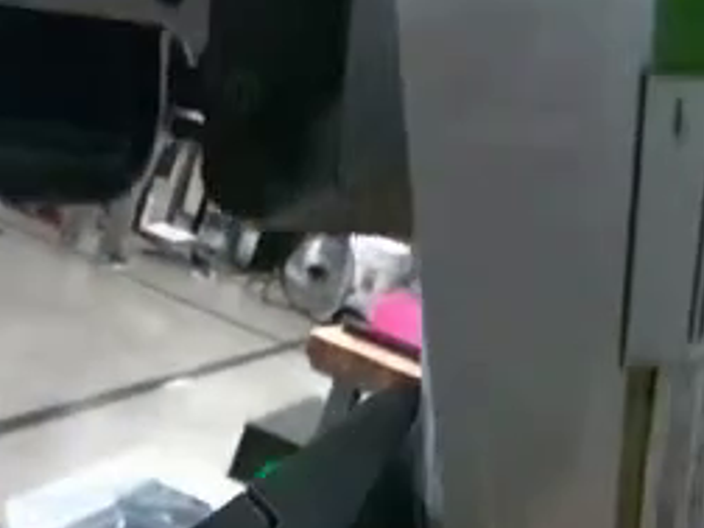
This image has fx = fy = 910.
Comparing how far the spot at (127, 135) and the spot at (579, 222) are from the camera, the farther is the spot at (127, 135).
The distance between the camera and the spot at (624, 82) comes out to 60 mm.
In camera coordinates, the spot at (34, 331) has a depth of 4143 mm.
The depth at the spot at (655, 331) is 67 mm.
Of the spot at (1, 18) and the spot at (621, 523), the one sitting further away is the spot at (1, 18).
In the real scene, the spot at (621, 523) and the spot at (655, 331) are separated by 18 mm, point to point.
